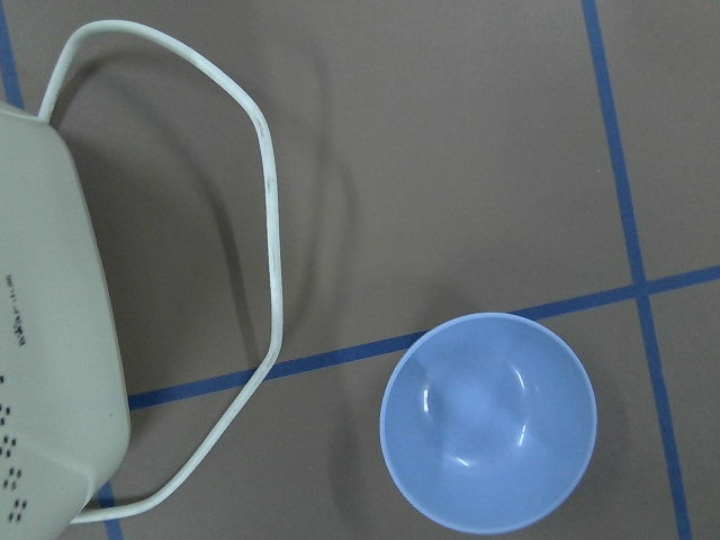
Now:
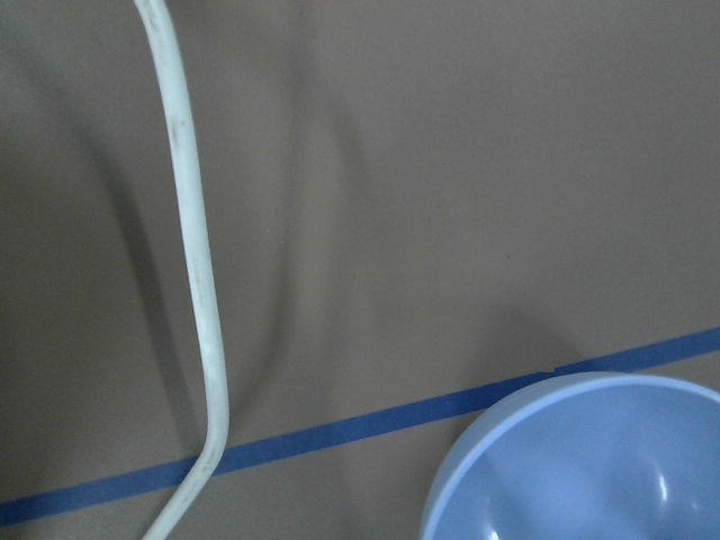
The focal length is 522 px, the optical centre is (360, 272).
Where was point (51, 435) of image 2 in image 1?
[171, 353]
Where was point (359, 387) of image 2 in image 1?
[352, 329]
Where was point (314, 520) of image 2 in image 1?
[324, 409]
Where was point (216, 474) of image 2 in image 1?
[268, 377]
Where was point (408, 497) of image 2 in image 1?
[380, 397]
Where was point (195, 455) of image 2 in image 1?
[257, 364]
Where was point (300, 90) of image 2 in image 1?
[324, 158]
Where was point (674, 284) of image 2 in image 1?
[536, 273]
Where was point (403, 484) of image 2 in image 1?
[377, 388]
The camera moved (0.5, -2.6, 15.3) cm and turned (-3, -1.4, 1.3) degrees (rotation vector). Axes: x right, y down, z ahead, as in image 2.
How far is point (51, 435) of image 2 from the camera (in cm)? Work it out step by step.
Same point in image 1: (171, 353)
Lens distortion: small
Without the rotation = (171, 353) rotated by (3, 1.4, -1.3) degrees = (188, 329)
Disparity in x = 188 - 51 = 137 px
Pixels from centre = 188 - 360 = -172 px
Depth = (focal length * move right - pixels from centre * move ahead) / disparity = (522 * 0.5 - (-172) * 15.3) / 137 = (261 - (-2631.6)) / 137 = 2892.6 / 137 = 21.1 cm
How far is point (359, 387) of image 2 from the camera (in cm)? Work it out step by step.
Same point in image 1: (352, 329)
Lens distortion: small
Without the rotation = (352, 329) rotated by (3, 1.4, -1.3) degrees = (366, 301)
Disparity in y = 301 - 387 = -86 px
Pixels from centre = 301 - 272 = 29 px
Depth = (focal length * move down - pixels from centre * move ahead) / disparity = (522 * (-2.6) - 29 * 15.3) / (-86) = (-1357.2 - 443.7) / (-86) = -1800.9 / (-86) = 20.9 cm
